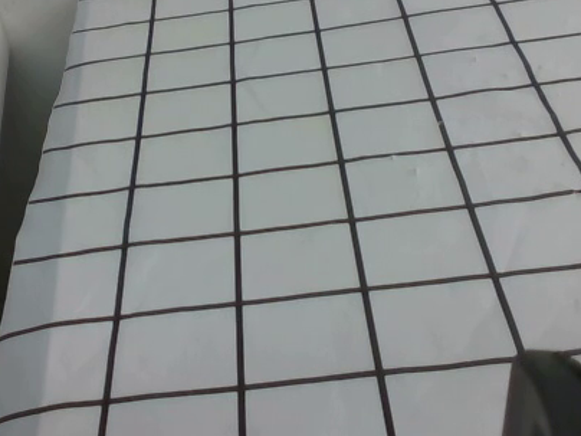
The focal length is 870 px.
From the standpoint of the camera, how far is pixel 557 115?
42.5 cm

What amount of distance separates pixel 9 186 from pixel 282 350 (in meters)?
0.291

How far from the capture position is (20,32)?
1.992 feet

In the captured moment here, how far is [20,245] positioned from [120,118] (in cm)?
10.2

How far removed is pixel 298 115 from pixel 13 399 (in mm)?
204

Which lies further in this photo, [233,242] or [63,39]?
[63,39]

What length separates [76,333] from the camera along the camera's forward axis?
0.357 metres

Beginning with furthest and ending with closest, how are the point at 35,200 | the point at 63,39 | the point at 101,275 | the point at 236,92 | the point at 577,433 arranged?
the point at 63,39 → the point at 236,92 → the point at 35,200 → the point at 101,275 → the point at 577,433

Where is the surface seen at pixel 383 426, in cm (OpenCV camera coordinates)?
(3.2, 7.2, 30.8)

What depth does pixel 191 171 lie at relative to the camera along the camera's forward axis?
1.406 feet

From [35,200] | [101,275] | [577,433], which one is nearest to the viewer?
[577,433]

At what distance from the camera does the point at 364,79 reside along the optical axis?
469 mm

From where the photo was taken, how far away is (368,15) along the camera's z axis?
51.8 cm

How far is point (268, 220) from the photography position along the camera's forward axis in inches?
15.53

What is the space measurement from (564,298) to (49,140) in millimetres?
277

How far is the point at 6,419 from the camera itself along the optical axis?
32.9 centimetres

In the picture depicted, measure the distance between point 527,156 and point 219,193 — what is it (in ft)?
0.469

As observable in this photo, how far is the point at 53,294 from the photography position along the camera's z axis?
1.234 ft

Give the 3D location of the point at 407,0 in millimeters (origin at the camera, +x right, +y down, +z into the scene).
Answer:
(70, -131, 525)

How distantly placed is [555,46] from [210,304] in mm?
240

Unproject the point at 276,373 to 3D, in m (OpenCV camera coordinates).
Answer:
(-0.005, 0.059, 0.329)

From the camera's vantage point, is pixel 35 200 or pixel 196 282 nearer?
pixel 196 282

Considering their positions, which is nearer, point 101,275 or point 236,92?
point 101,275
